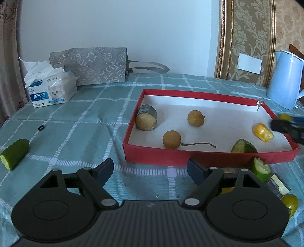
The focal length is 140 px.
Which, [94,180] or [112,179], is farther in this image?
[112,179]

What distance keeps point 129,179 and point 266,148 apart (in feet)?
0.81

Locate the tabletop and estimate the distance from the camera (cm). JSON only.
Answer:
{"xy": [76, 136], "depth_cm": 22.6}

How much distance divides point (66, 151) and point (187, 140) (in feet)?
0.65

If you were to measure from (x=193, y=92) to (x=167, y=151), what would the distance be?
202 mm

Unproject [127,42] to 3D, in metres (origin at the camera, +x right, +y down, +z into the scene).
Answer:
(-0.119, -0.432, 0.637)

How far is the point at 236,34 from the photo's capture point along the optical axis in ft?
1.65

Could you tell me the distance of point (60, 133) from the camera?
233 mm

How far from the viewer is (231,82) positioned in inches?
21.19

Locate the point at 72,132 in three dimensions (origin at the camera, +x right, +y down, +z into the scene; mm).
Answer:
(-147, 11, 237)

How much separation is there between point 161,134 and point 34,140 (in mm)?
250

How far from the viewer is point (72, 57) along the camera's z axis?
384 mm

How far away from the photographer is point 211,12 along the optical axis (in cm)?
51.7

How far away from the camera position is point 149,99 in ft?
1.06

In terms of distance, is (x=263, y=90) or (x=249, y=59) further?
(x=249, y=59)

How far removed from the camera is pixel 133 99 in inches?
13.78

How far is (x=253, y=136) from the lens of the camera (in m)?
0.23

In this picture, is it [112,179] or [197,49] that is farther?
[197,49]
